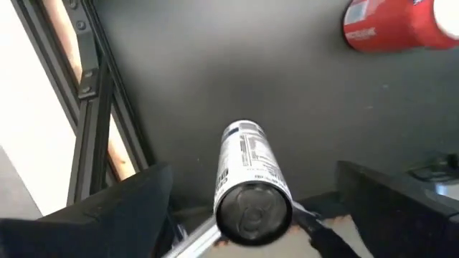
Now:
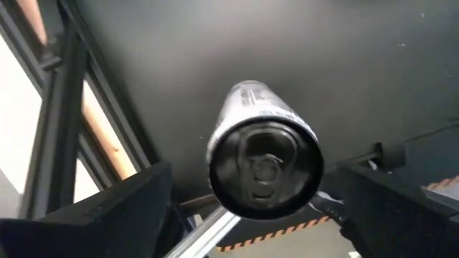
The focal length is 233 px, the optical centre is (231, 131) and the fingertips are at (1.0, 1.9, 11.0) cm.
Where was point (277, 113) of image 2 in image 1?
[266, 178]
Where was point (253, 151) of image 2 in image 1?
[246, 202]
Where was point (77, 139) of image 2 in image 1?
[106, 162]
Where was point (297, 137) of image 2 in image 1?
[277, 195]
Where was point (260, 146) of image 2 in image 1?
[252, 199]
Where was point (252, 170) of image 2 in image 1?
[244, 213]
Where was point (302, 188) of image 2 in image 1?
[277, 226]
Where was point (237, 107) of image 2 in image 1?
[238, 164]
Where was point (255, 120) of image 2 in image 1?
[251, 182]
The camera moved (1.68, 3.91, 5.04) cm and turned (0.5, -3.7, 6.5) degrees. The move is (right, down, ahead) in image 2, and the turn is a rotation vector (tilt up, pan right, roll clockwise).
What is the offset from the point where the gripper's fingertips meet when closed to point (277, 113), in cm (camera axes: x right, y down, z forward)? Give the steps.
Match in image 1: (266, 178)
Lens distortion: small
Without the rotation = (266, 178) rotated by (-0.5, 3.7, -6.5) degrees = (287, 176)
Shift in y = 176 - 113 = 63 px
Pixels from centre = 176 - 131 = 45 px
Depth = (focal length * move down - pixels from centre * move ahead) / shift = (233 * 3.91 - 45 * 5.04) / 63 = (911.03 - 226.8) / 63 = 684.23 / 63 = 10.9 cm
Right of the camera = (x - centre x) * depth / focal length = (277 - 231) * 10.9 / 233 = 2.2 cm
Down from the camera = (y - centre y) * depth / focal length = (113 - 131) * 10.9 / 233 = -0.8 cm
Offset = (right, down, depth) - fingertips = (2.2, -0.8, 10.9) - (1.0, 1.9, 11.0) = (1.2, -2.7, -0.1) cm
Would closing now pinch that exact spot? no
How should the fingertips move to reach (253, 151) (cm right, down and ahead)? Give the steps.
Match in image 1: (246, 202)
Lens distortion: small
Without the rotation = (246, 202) rotated by (-0.5, 3.7, -6.5) degrees = (269, 202)
Shift in y = 202 - 151 = 51 px
Pixels from centre = 202 - 131 = 71 px
Depth = (focal length * move down - pixels from centre * move ahead) / shift = (233 * 3.91 - 71 * 5.04) / 51 = (911.03 - 357.84) / 51 = 553.19 / 51 = 10.8 cm
Right of the camera = (x - centre x) * depth / focal length = (253 - 231) * 10.8 / 233 = 1.0 cm
Down from the camera = (y - centre y) * depth / focal length = (151 - 131) * 10.8 / 233 = 0.9 cm
Offset = (right, down, depth) - fingertips = (1.0, 0.9, 10.8) - (1.0, 1.9, 11.0) = (0.0, -1.0, -0.2) cm
Would closing now pinch that exact spot? yes
